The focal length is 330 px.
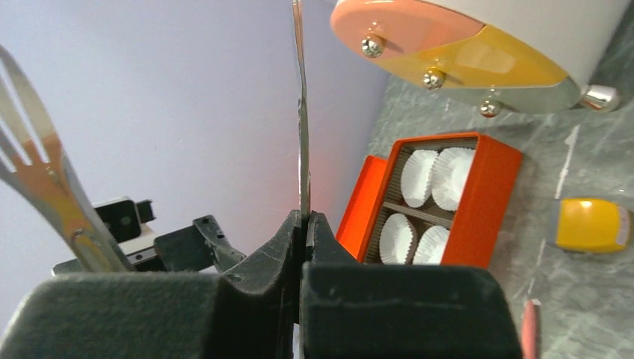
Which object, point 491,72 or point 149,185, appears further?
point 149,185

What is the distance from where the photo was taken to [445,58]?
0.284 meters

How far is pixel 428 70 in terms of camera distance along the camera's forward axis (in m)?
0.329

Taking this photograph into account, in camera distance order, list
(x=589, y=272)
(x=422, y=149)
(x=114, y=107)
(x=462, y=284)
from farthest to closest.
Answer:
(x=114, y=107)
(x=422, y=149)
(x=589, y=272)
(x=462, y=284)

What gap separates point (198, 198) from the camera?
2.354ft

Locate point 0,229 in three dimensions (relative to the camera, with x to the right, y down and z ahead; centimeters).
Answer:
(-63.4, 10.1, 63.2)

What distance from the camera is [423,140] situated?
482 mm

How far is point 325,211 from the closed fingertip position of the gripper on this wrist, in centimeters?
65.4

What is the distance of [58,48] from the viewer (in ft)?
2.062

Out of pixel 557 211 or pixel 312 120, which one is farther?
pixel 312 120

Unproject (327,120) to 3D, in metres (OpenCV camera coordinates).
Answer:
(0.012, -0.139, 0.791)

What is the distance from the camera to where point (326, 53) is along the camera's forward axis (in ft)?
2.564

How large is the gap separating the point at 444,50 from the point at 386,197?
30.4cm

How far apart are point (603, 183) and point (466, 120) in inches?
8.74

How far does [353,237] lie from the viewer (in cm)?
70.3

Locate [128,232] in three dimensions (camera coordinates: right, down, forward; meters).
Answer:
(-0.194, 0.054, 0.322)

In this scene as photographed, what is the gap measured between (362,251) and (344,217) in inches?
8.88

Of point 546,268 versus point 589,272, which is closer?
point 589,272

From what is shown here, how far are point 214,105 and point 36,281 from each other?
0.513 metres

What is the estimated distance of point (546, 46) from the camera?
0.221 metres

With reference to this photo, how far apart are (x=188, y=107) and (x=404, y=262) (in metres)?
0.546

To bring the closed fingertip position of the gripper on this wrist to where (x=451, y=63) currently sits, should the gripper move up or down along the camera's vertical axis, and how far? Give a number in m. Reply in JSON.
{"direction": "up", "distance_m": 0.121}

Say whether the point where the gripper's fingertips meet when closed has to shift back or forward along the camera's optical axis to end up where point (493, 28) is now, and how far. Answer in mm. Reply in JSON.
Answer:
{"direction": "forward", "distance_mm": 63}

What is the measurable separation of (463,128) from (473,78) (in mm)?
186

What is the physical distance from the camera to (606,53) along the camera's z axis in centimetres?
31.3

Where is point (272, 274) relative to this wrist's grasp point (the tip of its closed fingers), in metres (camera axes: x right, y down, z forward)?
(-0.006, 0.003, -0.076)

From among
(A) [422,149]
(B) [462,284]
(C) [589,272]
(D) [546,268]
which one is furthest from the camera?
(A) [422,149]
